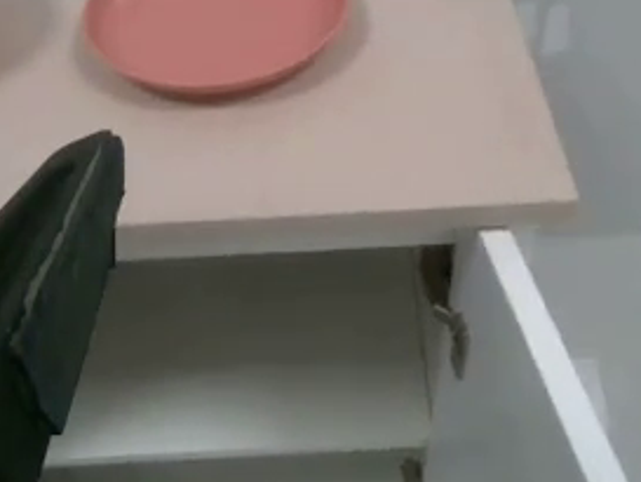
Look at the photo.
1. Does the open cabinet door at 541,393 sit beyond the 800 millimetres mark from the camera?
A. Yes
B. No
B
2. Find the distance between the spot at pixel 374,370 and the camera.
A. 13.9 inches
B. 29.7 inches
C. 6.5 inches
B
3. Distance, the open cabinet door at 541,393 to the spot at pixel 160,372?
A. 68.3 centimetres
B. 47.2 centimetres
B
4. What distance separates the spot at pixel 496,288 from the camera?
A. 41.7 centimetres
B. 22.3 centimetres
A
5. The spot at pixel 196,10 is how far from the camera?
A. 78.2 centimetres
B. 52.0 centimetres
B
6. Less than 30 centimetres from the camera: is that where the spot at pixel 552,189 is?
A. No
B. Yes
A
